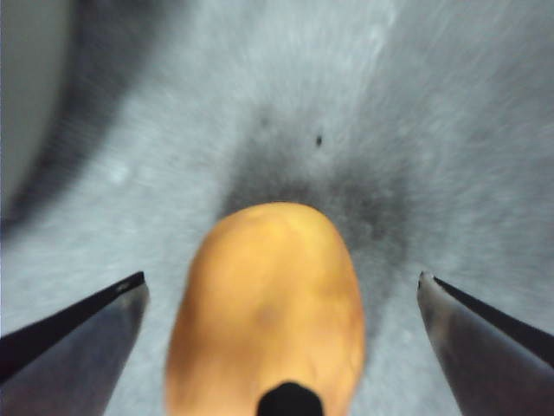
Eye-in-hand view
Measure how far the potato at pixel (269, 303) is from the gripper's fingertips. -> 3.4 centimetres
